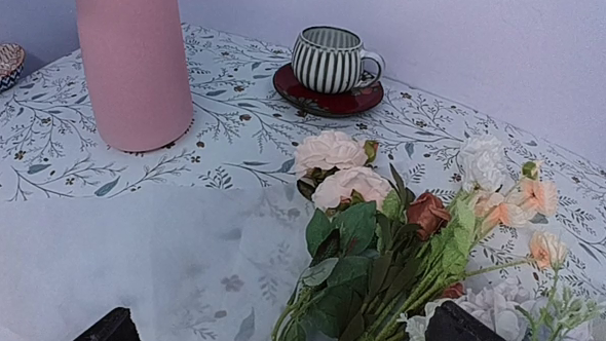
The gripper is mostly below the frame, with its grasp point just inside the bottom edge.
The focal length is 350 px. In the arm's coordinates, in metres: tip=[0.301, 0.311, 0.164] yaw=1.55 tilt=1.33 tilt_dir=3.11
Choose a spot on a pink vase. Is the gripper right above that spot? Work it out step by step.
Pink vase: pixel (127, 10)
Going straight down, the gripper lands: below the picture
Gap right in the picture: about -0.136 m
Gap up in the picture: about 0.258 m
Picture right, in the arm's axes = (cos(yaw), sin(yaw)) = (cos(1.55), sin(1.55)) = (0.021, 1.000)
Picture up, in the arm's axes = (-sin(yaw), cos(yaw)) = (-1.000, 0.021)
Move = gap right * picture right + gap up * picture up = -0.136 * (0.021, 1.000) + 0.258 * (-1.000, 0.021) = (-0.261, -0.131) m
Goal = tip + move = (0.301, 0.311) + (-0.261, -0.131) = (0.040, 0.180) m
Length of the move = sqrt((-0.261)^2 + (-0.131)^2) = 0.292 m
Lined up (within 0.02 m)? 0.292 >= 0.02, so no
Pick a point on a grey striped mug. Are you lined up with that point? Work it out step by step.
Grey striped mug: pixel (329, 57)
Going straight down, the gripper lands: below the picture
Gap right in the picture: about 0.068 m
Gap up in the picture: about 0.370 m
Picture right, in the arm's axes = (cos(yaw), sin(yaw)) = (cos(1.55), sin(1.55)) = (0.021, 1.000)
Picture up, in the arm's axes = (-sin(yaw), cos(yaw)) = (-1.000, 0.021)
Move = gap right * picture right + gap up * picture up = 0.068 * (0.021, 1.000) + 0.370 * (-1.000, 0.021) = (-0.369, 0.076) m
Goal = tip + move = (0.301, 0.311) + (-0.369, 0.076) = (-0.068, 0.387) m
Length of the move = sqrt((-0.369)^2 + 0.076^2) = 0.377 m
Lined up (within 0.02 m)? 0.377 >= 0.02, so no
